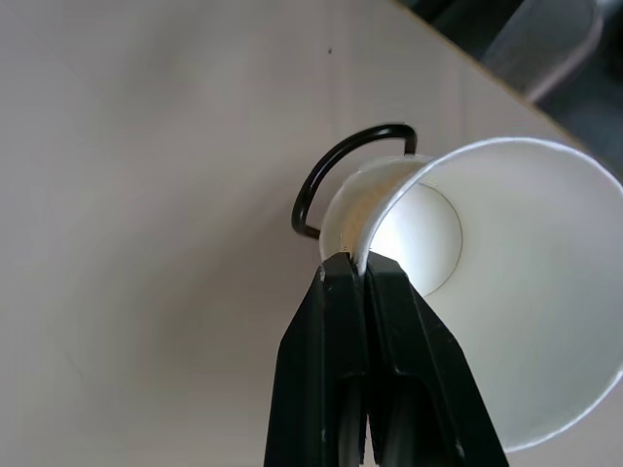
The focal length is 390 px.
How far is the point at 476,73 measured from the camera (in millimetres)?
262

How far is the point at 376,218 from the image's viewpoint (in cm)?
8.9

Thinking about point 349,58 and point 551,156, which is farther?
point 349,58

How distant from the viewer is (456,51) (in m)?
0.264

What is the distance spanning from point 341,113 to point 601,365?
0.224 m

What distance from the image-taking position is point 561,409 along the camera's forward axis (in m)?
0.097

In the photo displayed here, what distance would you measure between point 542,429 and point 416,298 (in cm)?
5.8

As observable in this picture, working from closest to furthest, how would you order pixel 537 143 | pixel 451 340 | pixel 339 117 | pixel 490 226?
1. pixel 451 340
2. pixel 537 143
3. pixel 490 226
4. pixel 339 117

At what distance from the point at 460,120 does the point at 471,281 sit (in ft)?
0.475

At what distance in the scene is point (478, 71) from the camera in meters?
0.261

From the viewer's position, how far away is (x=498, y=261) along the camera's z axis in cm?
15.0

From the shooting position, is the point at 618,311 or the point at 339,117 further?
the point at 339,117

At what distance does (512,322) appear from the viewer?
13.5 cm

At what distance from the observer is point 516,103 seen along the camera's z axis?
255 mm

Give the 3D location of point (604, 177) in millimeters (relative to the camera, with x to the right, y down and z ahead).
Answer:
(68, -13, 88)

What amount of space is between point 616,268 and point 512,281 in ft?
0.141

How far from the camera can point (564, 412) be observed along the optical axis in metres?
0.096

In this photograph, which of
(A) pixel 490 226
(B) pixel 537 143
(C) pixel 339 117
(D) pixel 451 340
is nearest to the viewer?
(D) pixel 451 340

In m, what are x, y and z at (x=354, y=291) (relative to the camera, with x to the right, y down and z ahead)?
(0.008, 0.011, 0.074)

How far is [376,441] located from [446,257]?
11.5cm

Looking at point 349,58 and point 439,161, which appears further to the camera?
point 349,58

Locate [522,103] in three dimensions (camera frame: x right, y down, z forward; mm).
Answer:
(141, -88, 253)
